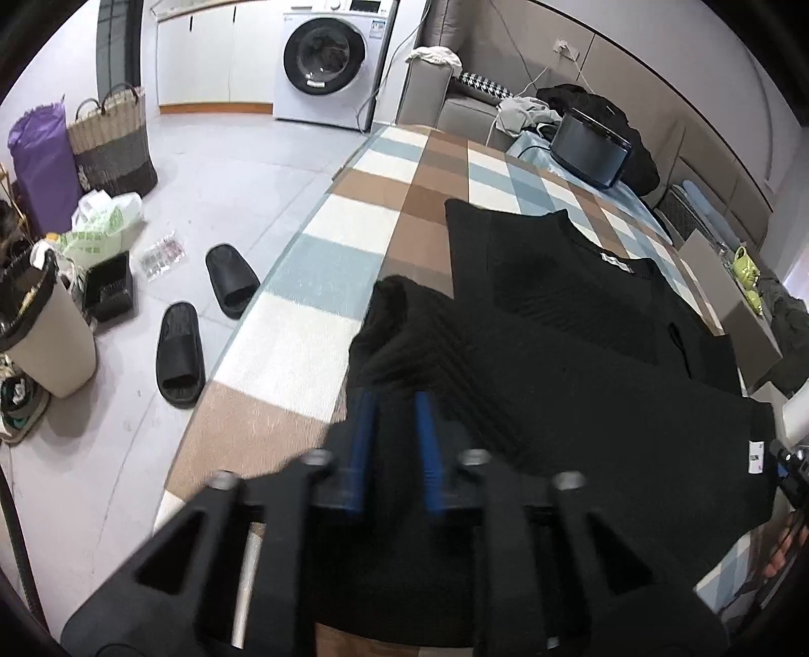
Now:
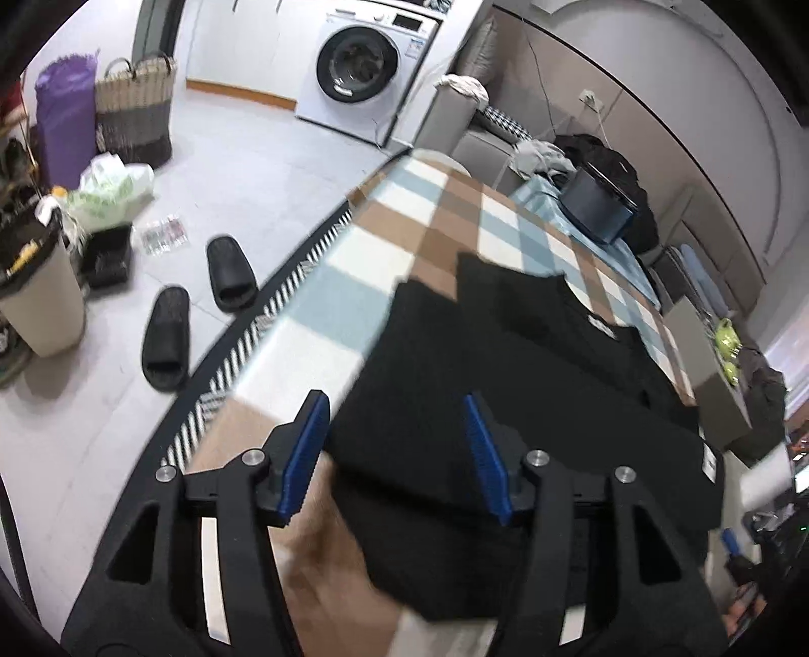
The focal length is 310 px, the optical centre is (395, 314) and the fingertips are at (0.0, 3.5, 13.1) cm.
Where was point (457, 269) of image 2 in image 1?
[447, 218]
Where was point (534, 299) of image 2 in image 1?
[537, 240]
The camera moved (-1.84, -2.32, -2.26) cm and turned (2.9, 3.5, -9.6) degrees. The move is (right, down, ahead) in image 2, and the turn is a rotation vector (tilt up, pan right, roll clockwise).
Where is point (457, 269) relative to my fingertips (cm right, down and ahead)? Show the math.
In image 1: (447, 218)
Lens distortion: too large to triangulate
Depth by eye ≈ 31.8 cm
Right of the camera ≈ 6.5 cm
Down from the camera ≈ -4.7 cm
Offset = (right, down, depth) - fingertips = (6.5, -4.7, 31.8) - (0.0, 3.5, 13.1) = (6.5, -8.2, 18.7) cm
If I closed now, would that point be between the fingertips? no
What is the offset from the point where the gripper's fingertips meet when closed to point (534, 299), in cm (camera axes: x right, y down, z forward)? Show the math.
In image 1: (537, 240)
Lens distortion: too large to triangulate
Depth by eye ≈ 32.1 cm
Right of the camera ≈ 15.5 cm
Down from the camera ≈ -1.7 cm
Offset = (right, down, depth) - fingertips = (15.5, -1.7, 32.1) - (0.0, 3.5, 13.1) = (15.5, -5.2, 19.0) cm
If I closed now, would that point be between the fingertips? no
